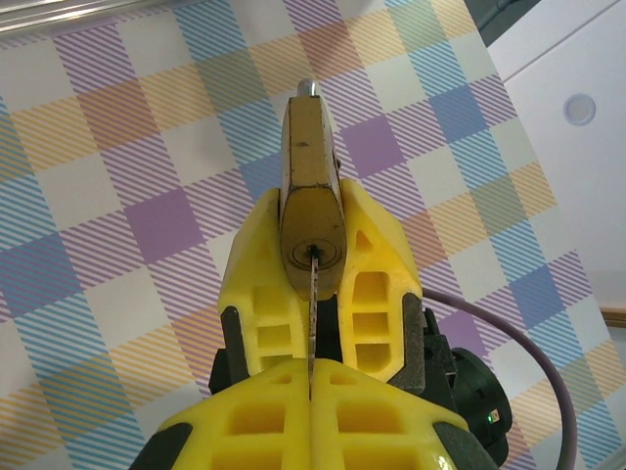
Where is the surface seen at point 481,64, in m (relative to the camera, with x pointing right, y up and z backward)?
(0.318, 0.313, -0.693)

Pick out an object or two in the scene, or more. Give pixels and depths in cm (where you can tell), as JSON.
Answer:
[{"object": "brass padlock", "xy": [311, 176], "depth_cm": 8.7}, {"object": "key", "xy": [312, 308]}]

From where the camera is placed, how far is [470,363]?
0.756ft

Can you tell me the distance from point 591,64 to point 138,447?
1799 mm

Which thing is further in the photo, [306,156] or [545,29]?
[545,29]

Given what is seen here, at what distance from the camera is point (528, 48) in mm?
1578

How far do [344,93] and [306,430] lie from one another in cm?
63.4

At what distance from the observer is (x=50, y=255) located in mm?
514

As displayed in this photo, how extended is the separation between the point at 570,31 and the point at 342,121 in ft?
4.381

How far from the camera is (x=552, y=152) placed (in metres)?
1.691

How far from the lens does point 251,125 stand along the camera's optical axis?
0.596m

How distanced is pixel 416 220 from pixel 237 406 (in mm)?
600

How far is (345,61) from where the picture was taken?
0.640 meters

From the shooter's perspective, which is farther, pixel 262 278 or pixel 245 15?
pixel 245 15

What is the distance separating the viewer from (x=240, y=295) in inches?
4.47

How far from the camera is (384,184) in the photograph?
0.632 m

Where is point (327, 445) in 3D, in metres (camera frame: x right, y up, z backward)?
(0.003, -0.032, -0.059)

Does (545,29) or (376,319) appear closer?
(376,319)
